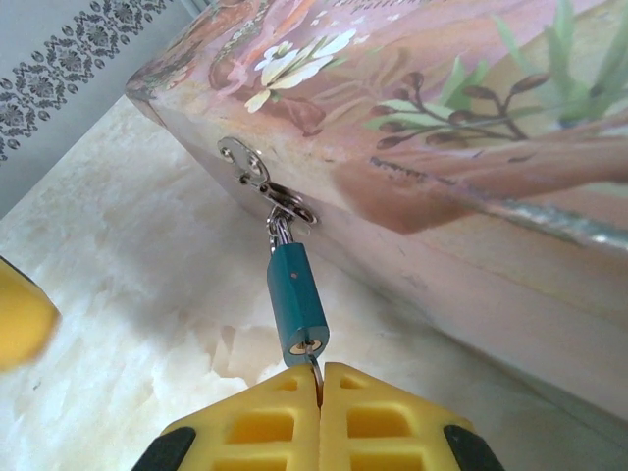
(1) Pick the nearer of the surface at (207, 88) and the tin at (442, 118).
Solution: tin at (442, 118)
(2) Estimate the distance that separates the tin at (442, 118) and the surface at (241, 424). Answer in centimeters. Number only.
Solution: 6.3
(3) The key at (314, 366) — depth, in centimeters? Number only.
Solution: 8.9
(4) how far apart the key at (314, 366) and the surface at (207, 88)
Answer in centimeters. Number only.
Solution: 8.7
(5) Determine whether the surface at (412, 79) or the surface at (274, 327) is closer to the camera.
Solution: surface at (412, 79)
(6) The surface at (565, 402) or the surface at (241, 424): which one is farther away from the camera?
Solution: surface at (565, 402)
